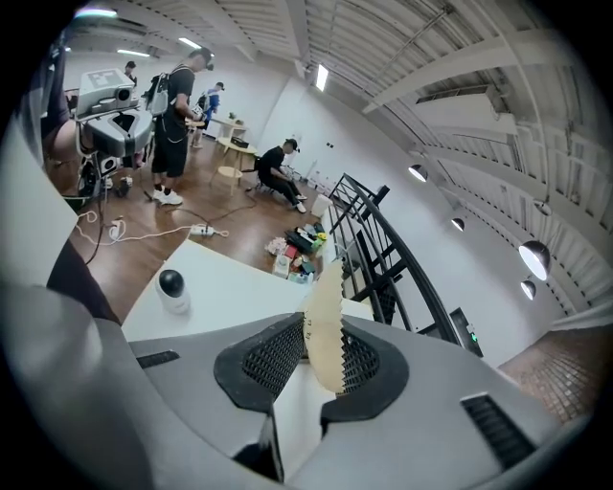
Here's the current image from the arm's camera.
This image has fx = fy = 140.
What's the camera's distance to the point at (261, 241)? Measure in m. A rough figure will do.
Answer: 1.65 m.
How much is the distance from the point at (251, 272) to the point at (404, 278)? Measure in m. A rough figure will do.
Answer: 6.11 m.
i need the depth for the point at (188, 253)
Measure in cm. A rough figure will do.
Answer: 37 cm.
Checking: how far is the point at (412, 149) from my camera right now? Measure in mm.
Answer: 3391 mm.
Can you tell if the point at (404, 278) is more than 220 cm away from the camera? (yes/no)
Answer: Yes.
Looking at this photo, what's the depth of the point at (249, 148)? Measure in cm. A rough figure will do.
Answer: 178 cm.
